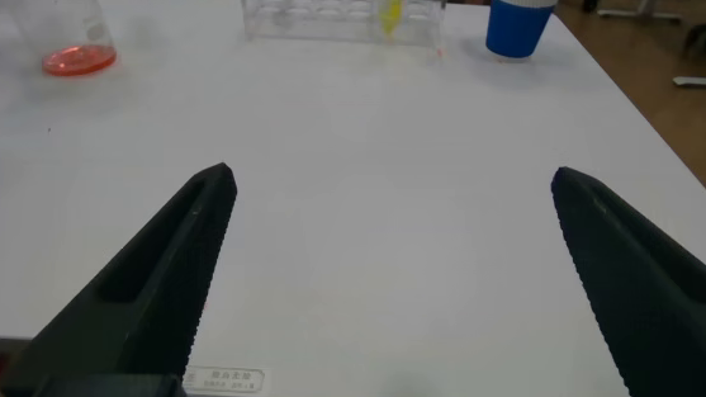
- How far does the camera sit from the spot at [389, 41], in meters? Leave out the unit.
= 0.510
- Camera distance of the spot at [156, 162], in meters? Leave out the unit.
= 0.336
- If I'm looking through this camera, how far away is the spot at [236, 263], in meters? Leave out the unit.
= 0.266
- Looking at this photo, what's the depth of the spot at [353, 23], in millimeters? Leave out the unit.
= 507
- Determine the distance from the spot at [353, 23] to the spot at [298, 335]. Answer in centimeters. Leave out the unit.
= 40.3
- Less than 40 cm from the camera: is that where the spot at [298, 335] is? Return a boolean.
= true
